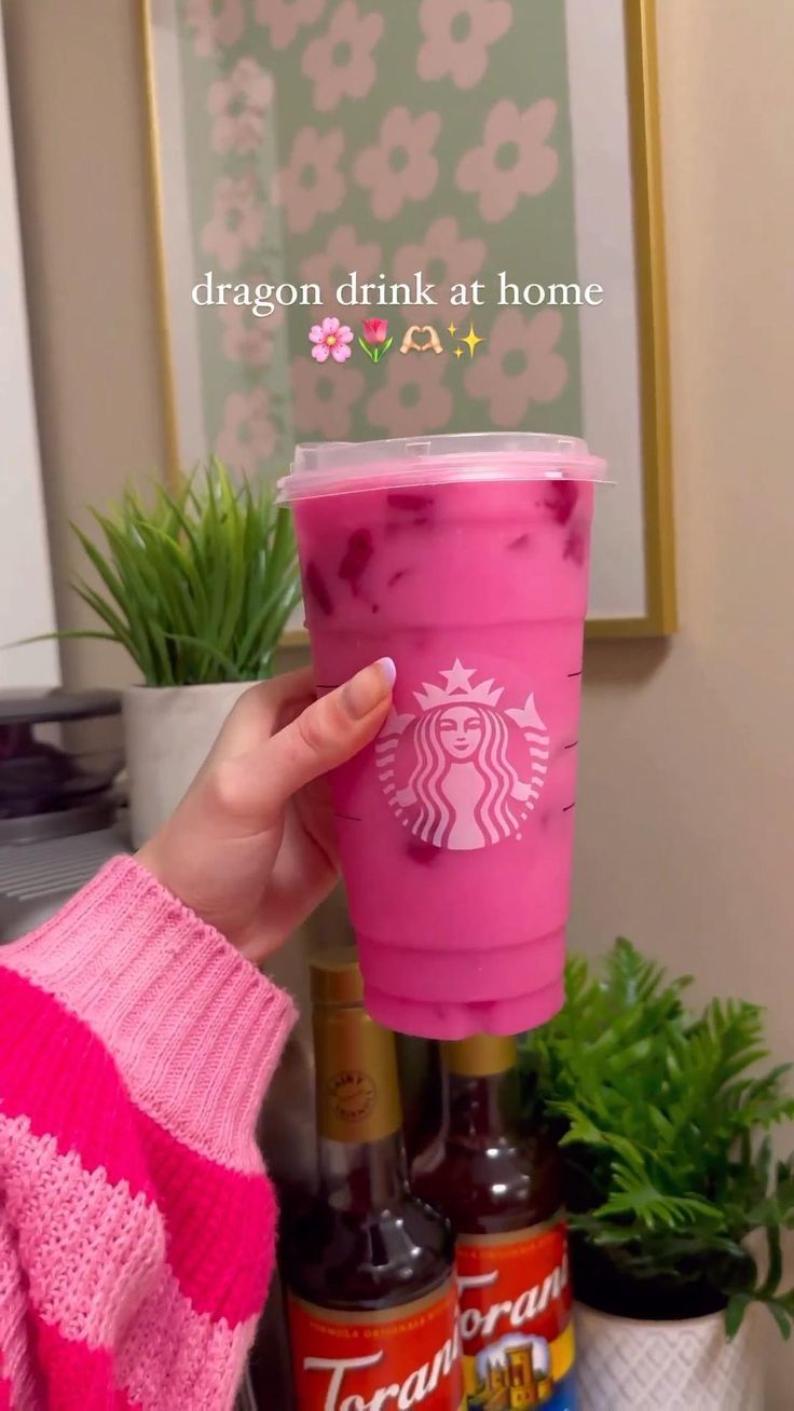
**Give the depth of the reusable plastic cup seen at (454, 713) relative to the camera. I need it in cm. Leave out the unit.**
44.4

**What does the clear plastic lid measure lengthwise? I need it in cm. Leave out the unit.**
9.6

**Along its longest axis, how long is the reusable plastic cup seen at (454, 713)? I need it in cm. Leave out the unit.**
17.9

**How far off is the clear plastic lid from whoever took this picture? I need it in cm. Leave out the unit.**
43.9

